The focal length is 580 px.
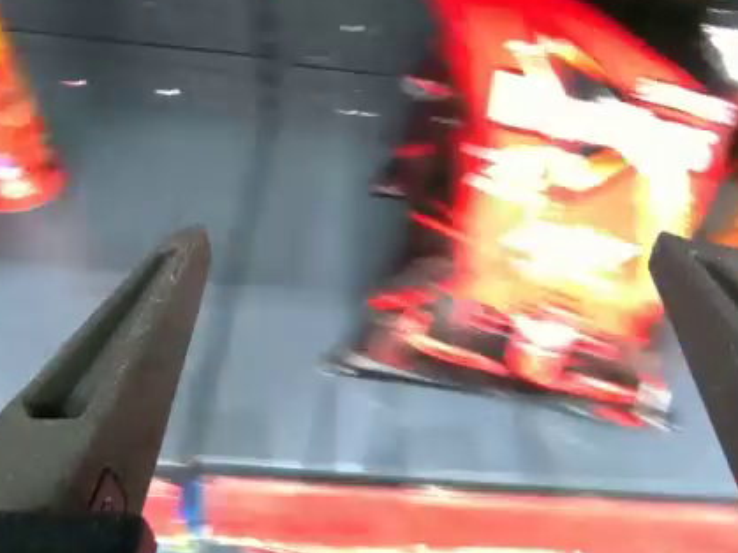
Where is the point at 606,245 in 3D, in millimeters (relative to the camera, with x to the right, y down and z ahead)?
(125, -16, 294)

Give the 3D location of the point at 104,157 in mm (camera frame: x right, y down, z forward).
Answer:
(-212, -96, 470)

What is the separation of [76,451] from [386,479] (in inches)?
11.11

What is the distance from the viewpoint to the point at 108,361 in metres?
0.087

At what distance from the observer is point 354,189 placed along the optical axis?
478mm

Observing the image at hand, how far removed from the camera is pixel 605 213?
28.9 centimetres

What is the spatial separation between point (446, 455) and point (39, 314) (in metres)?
0.272

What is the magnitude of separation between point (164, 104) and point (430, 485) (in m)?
0.368

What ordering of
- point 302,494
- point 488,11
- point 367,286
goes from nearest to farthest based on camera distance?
point 488,11
point 302,494
point 367,286

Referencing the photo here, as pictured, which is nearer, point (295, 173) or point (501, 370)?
point (501, 370)

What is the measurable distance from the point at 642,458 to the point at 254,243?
0.303 meters

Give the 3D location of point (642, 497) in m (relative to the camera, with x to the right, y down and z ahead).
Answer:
(0.168, 0.136, 0.345)

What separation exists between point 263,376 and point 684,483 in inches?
10.69

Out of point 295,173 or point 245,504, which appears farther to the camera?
point 295,173

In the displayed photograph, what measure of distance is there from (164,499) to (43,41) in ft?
1.170

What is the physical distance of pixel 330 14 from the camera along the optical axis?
16.76 inches

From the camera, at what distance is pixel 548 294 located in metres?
0.304

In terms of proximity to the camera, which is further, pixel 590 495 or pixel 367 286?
pixel 367 286

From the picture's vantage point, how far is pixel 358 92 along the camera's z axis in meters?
0.475

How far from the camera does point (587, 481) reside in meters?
0.346

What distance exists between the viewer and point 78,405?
0.266ft

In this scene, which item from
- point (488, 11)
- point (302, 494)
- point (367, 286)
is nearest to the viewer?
point (488, 11)

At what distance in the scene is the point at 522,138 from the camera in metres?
0.281
